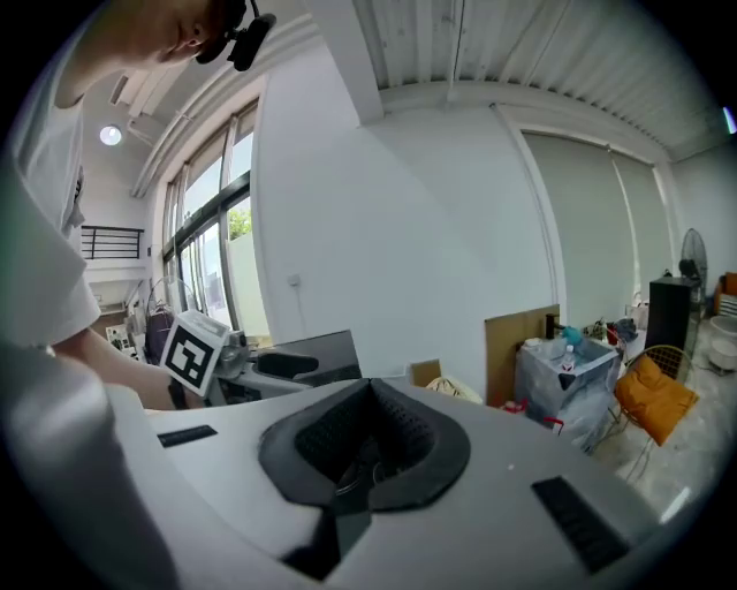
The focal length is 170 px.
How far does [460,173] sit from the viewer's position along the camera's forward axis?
102.0cm

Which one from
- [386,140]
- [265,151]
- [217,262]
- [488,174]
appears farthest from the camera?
[217,262]

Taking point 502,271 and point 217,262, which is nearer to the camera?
point 502,271

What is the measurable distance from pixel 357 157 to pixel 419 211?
66.3cm

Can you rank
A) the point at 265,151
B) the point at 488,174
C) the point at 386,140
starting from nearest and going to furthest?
the point at 488,174, the point at 386,140, the point at 265,151

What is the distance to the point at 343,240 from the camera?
1.24 meters

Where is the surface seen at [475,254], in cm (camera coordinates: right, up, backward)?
(69.8, 25.7, -105.4)

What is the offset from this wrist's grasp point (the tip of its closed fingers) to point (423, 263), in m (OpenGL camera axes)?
(0.357, 0.248, -1.025)

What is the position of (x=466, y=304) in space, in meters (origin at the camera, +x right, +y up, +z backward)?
(0.650, -0.084, -1.092)

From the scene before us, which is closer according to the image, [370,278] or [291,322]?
[370,278]

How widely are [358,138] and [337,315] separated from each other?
1428 millimetres

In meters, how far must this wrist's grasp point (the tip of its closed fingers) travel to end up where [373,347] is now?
1.21

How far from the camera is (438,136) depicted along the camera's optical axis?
1017 mm

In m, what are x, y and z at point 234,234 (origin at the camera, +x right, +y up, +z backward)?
(-1.810, 0.769, -1.903)

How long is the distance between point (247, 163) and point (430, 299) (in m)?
2.92

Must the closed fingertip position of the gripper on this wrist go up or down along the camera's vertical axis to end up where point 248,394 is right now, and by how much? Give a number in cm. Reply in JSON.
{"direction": "down", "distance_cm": 6.5}

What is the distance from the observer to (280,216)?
1344mm

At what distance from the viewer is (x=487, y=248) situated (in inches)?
40.67

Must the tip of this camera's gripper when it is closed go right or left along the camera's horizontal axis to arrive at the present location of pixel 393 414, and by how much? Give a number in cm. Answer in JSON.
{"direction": "right", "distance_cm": 1.9}

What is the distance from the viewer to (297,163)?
4.149ft

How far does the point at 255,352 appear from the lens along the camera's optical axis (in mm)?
220

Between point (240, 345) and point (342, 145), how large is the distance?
1599 millimetres

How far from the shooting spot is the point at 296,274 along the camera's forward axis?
1.35 metres

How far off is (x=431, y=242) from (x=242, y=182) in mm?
2392

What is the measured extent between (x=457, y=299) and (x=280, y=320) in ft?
4.71

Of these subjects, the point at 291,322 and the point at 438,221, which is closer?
the point at 438,221

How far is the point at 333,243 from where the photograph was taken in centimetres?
125.6
